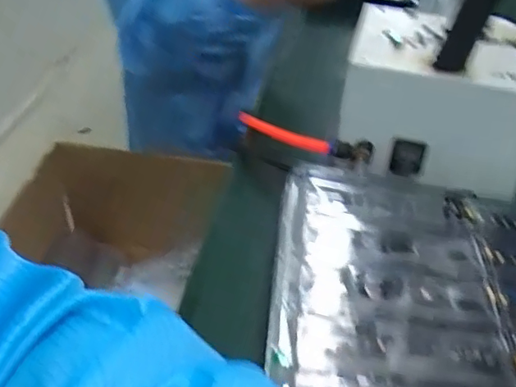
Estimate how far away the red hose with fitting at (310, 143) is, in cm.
50.5
